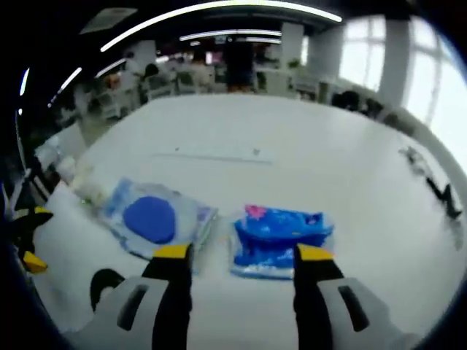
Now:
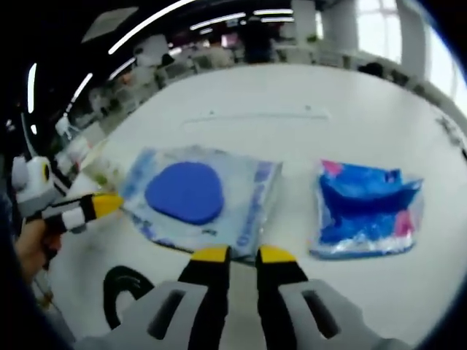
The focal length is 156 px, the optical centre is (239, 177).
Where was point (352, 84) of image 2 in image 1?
[313, 120]
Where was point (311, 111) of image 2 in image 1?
[259, 156]
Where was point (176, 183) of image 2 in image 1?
[145, 212]
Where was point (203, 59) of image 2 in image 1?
[184, 75]
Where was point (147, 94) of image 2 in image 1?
[128, 103]
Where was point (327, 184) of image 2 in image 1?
[242, 228]
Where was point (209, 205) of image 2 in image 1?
[166, 231]
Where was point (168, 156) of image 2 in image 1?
[140, 189]
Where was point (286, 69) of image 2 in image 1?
[257, 102]
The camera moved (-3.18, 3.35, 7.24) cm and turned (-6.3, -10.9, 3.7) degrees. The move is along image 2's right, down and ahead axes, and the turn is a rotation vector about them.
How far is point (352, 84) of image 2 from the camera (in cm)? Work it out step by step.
Match in image 1: (313, 120)
Lens distortion: too large to triangulate
Depth by eye: about 35.5 cm
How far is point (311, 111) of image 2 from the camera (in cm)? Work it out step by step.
Match in image 1: (259, 156)
Lens distortion: too large to triangulate
Depth by eye: about 24.9 cm
